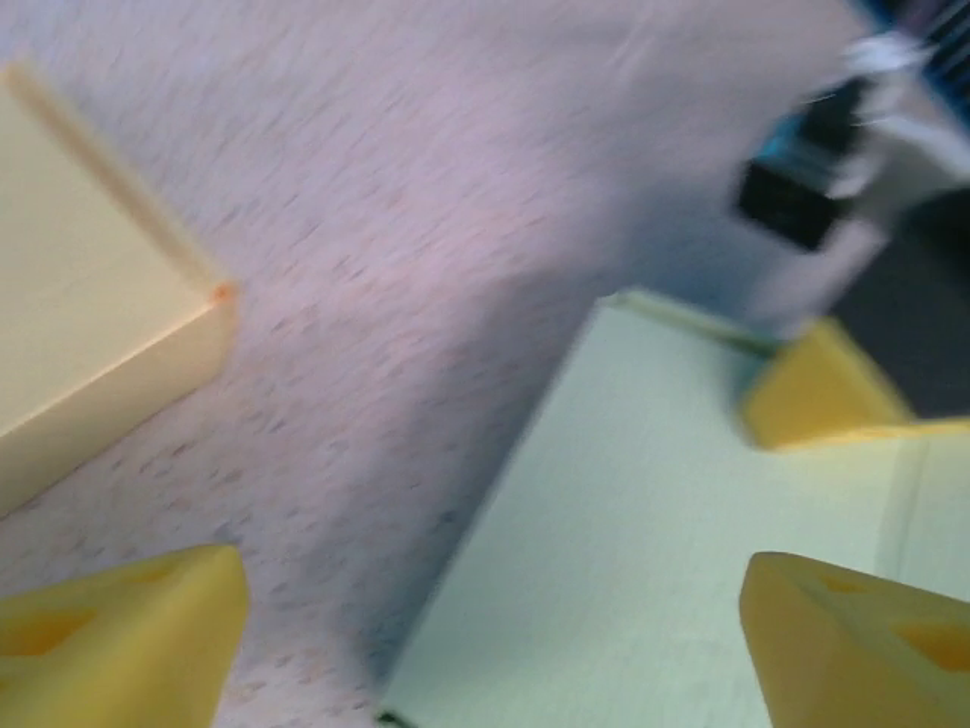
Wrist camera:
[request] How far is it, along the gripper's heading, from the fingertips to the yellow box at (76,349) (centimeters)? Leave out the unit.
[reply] 6.7
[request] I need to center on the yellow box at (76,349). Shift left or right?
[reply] left
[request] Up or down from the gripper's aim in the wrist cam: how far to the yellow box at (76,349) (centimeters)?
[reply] up by 0.7
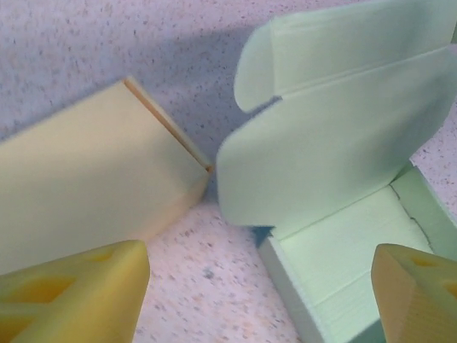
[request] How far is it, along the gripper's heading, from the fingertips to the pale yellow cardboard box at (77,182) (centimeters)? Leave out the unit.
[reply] 10.4
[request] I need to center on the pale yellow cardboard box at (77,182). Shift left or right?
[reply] left
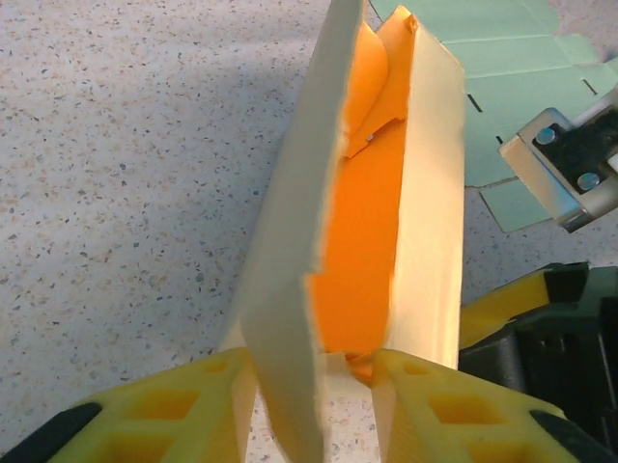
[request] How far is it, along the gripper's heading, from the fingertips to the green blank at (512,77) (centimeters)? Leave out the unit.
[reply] 30.0
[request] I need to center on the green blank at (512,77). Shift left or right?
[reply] right
